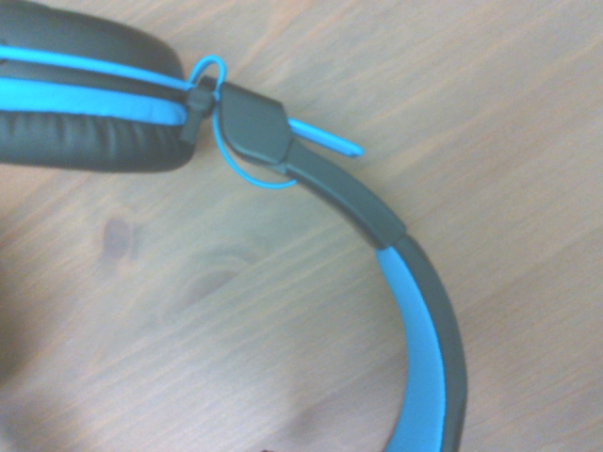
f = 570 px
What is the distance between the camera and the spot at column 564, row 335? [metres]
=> ~0.165 m
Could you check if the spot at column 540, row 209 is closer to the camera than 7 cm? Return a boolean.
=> false
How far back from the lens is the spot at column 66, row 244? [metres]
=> ~0.172 m
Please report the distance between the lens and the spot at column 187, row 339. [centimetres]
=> ~17.0 cm
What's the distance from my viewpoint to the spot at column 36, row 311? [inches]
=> ~6.8 in
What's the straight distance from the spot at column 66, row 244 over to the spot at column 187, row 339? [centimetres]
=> ~4.6 cm
